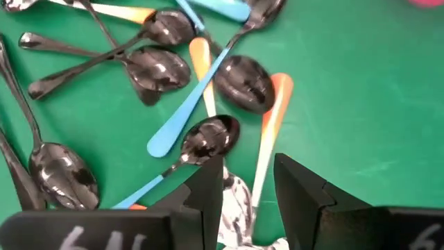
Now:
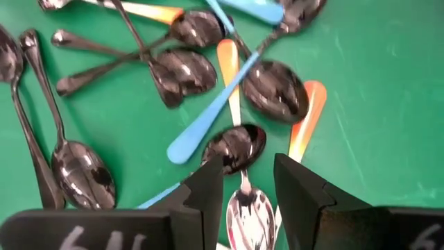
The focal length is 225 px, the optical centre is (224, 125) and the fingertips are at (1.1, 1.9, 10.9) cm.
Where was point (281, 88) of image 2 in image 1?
[250, 81]
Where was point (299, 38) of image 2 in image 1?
[264, 34]
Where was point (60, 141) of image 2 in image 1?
[37, 144]
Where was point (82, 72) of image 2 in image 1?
[54, 74]
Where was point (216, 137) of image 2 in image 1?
[193, 129]
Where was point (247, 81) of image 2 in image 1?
[219, 76]
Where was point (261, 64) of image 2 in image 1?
[231, 59]
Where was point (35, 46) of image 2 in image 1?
[1, 50]
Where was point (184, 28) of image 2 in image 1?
[156, 28]
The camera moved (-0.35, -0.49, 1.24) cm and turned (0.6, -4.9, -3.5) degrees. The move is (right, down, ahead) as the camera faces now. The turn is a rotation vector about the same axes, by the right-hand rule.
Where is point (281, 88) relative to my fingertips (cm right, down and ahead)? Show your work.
Match in image 1: (250, 81)
Lens distortion: small
Without the rotation = (250, 81) rotated by (-0.6, 4.9, 3.5) degrees = (272, 85)
Parallax in x = 272 − 281 = -9 px, too small to triangulate
Depth ≈ 16.3 cm
Right of the camera = (x − centre x) × depth ÷ focal length = (281 − 224) × 16.3 ÷ 225 = 4.1 cm
Down from the camera = (y − centre y) × depth ÷ focal length = (88 − 125) × 16.3 ÷ 225 = -2.7 cm
Offset = (right, down, depth) − fingertips = (4.1, -2.7, 16.3) − (1.1, 1.9, 10.9) = (3.0, -4.6, 5.4) cm
Between the fingers? no
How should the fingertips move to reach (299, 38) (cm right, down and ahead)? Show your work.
Match in image 1: (264, 34)
Lens distortion: small
Without the rotation = (264, 34) rotated by (-0.6, 4.9, 3.5) degrees = (290, 38)
Parallax in x = 290 − 299 = -9 px, too small to triangulate
Depth ≈ 19.1 cm
Right of the camera = (x − centre x) × depth ÷ focal length = (299 − 224) × 19.1 ÷ 225 = 6.4 cm
Down from the camera = (y − centre y) × depth ÷ focal length = (38 − 125) × 19.1 ÷ 225 = -7.4 cm
Offset = (right, down, depth) − fingertips = (6.4, -7.4, 19.1) − (1.1, 1.9, 10.9) = (5.3, -9.3, 8.2) cm
Between the fingers? no
